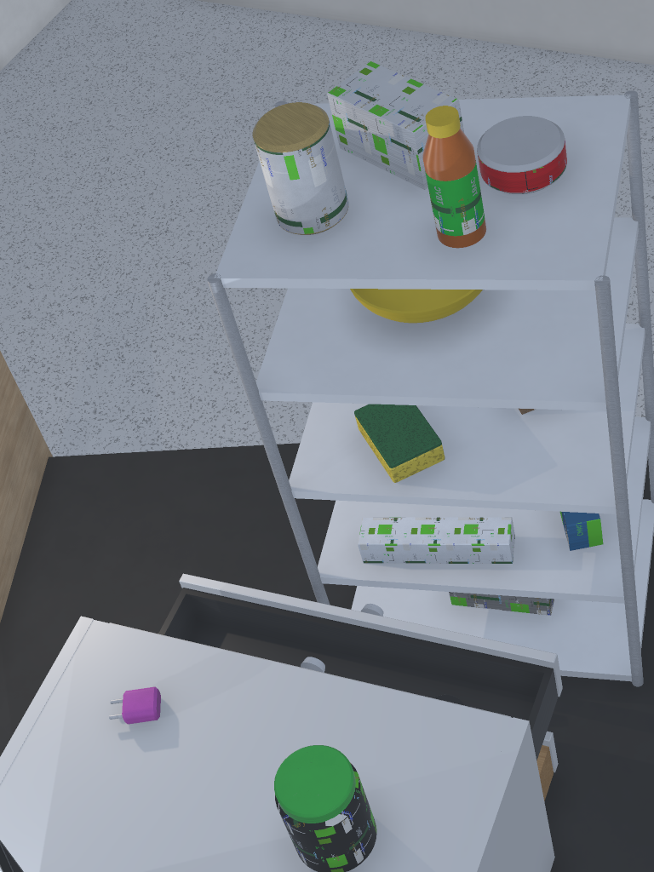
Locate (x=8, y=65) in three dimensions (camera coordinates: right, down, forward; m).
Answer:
(-0.982, -1.142, 4.724)

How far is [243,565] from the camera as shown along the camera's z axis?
210.5 centimetres

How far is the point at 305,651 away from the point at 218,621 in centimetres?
12.1

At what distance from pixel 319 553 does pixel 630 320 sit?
1598 mm

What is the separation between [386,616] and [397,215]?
26.03 inches

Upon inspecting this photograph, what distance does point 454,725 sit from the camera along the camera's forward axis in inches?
60.41

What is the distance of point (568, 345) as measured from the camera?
1.564 m

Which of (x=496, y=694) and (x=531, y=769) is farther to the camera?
(x=496, y=694)

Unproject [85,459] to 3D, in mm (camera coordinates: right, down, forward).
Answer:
(-362, 35, 2302)

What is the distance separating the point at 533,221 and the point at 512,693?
58.2 centimetres

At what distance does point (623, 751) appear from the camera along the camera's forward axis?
180.3 cm

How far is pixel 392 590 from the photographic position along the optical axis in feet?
6.596

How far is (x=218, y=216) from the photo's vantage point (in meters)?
4.017

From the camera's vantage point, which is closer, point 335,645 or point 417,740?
point 417,740

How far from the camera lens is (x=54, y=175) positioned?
4284 mm

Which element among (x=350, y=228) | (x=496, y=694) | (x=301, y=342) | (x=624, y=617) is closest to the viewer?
(x=350, y=228)

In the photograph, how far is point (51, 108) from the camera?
451.5 cm
